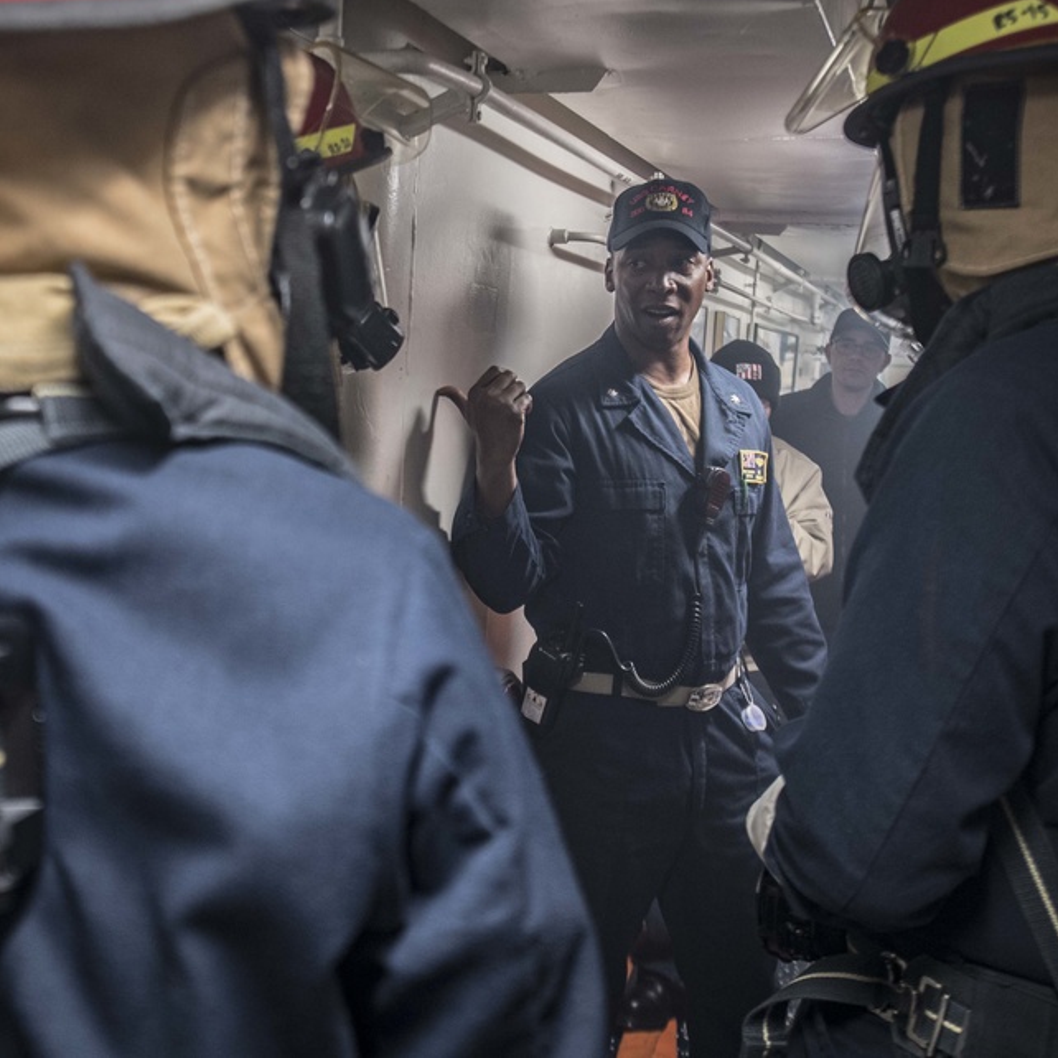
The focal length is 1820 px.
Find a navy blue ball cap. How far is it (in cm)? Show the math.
Pixel: (660, 213)
Edges: (612, 218), (707, 208)
Span in the image = sqrt((707 - 612)^2 + (218 - 208)^2) = 96 px
True span: about 17.2 cm
Depth = focal length * true span / span in the image = 1820 * 17.2 / 96 = 326.1 cm
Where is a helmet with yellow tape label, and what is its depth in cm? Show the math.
Pixel: (337, 124)
Edges: (310, 55), (360, 167)
Span in the image = sqrt((360 - 310)^2 + (167 - 55)^2) = 123 px
True span: about 15.7 cm
Depth = focal length * true span / span in the image = 1820 * 15.7 / 123 = 232.3 cm
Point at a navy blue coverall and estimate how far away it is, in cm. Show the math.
Pixel: (645, 595)
Edges: (610, 328), (709, 1055)
Span in the image = sqrt((709 - 610)^2 + (1055 - 328)^2) = 734 px
True span: about 122.6 cm
Depth = focal length * true span / span in the image = 1820 * 122.6 / 734 = 304.0 cm
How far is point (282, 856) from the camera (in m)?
1.465
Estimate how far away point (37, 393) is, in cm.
152.0
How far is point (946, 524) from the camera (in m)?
1.907
